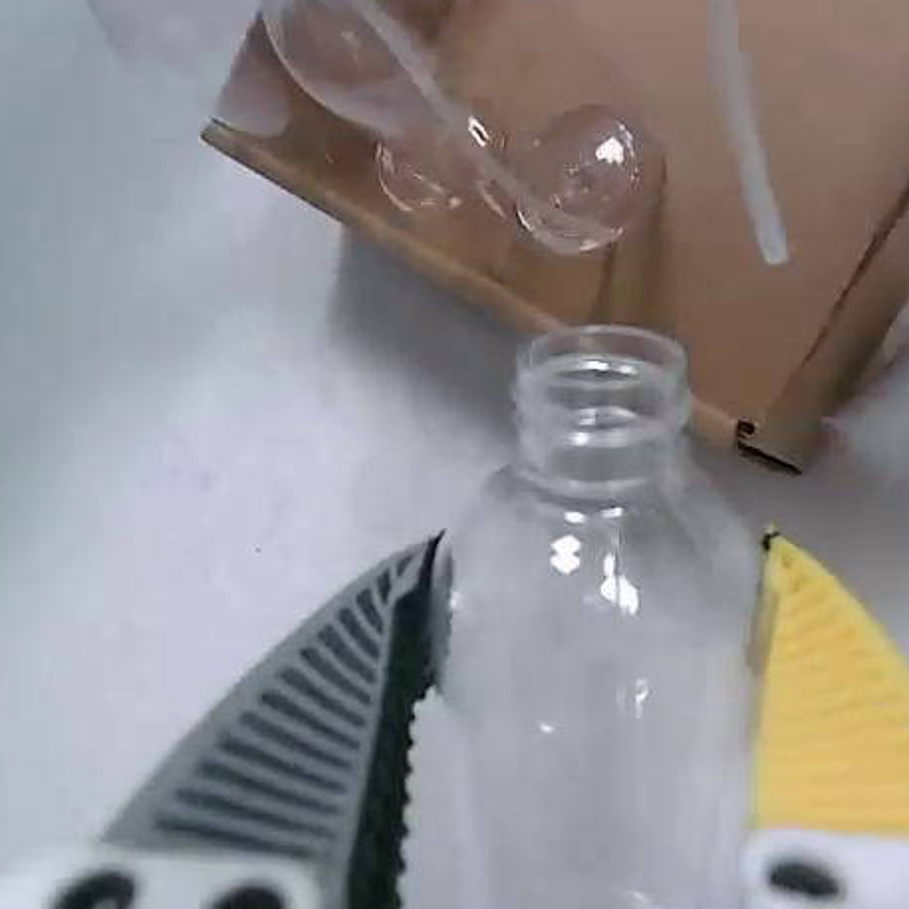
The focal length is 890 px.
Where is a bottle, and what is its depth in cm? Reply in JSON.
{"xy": [598, 570], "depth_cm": 13.3}
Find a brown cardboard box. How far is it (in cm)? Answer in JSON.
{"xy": [872, 50], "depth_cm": 20.5}
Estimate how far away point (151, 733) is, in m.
0.278
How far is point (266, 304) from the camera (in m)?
0.279
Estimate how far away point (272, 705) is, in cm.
10.9
